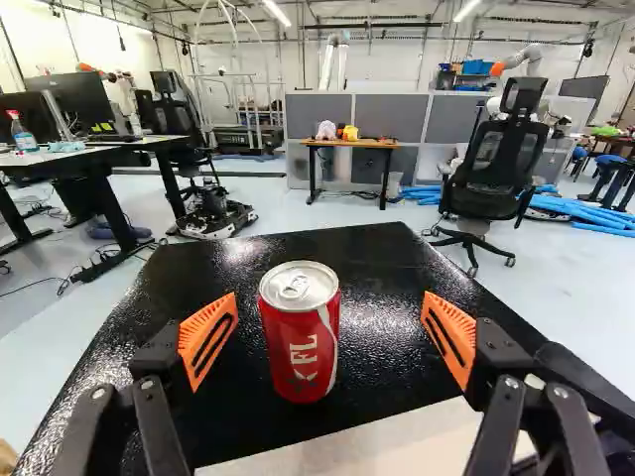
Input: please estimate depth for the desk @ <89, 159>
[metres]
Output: 1.25 m.
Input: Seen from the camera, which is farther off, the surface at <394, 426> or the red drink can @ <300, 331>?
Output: The surface at <394, 426>.
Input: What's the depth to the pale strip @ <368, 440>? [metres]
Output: 0.17 m.
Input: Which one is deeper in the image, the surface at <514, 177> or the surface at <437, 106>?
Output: The surface at <437, 106>.
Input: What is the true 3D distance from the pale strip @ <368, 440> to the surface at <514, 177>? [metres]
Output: 1.82 m.
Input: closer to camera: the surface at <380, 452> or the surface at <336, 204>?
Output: The surface at <380, 452>.
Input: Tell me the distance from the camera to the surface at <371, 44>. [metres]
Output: 6.40 m.
